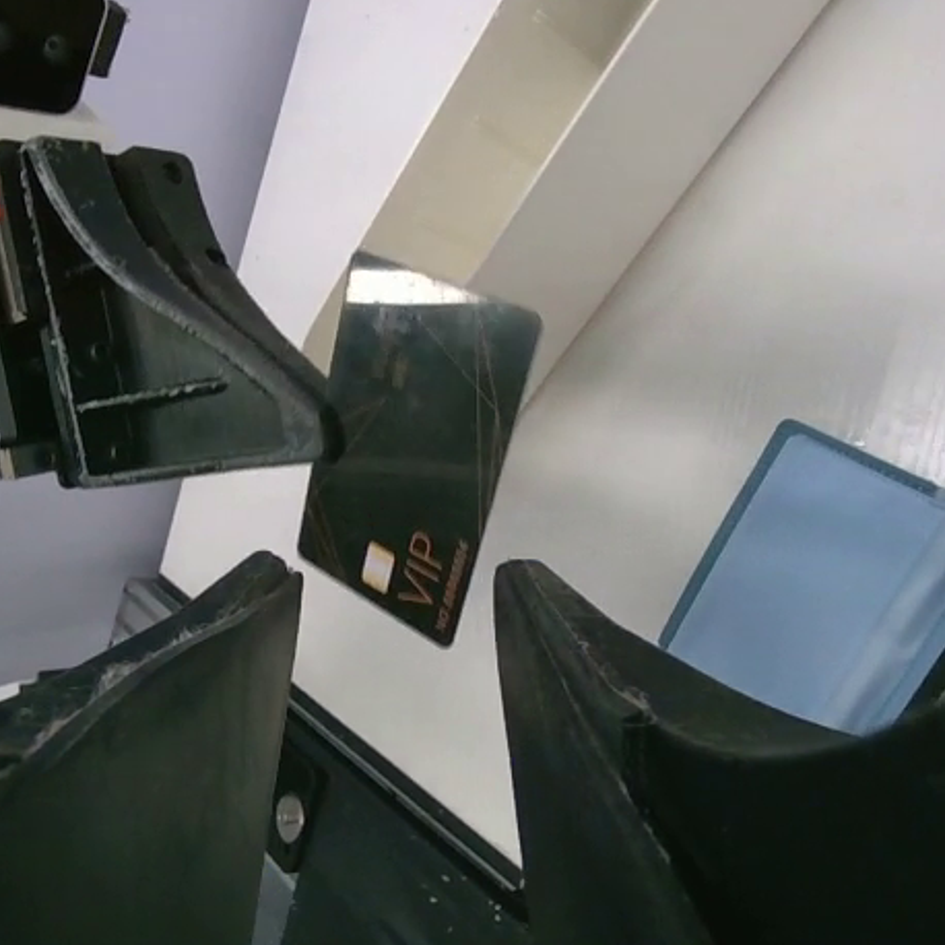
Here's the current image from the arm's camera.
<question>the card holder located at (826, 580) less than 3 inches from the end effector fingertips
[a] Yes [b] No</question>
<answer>[b] No</answer>
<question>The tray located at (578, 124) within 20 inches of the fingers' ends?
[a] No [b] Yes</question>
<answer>[b] Yes</answer>
